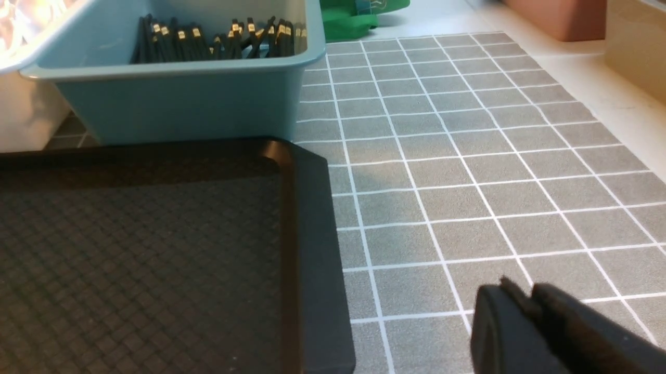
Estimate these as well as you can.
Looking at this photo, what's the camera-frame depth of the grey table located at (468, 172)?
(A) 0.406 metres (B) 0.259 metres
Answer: (A) 0.406 metres
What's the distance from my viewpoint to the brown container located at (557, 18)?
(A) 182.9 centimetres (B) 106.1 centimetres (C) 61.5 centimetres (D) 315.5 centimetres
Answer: (C) 61.5 centimetres
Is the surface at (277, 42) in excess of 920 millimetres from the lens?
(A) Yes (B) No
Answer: (B) No
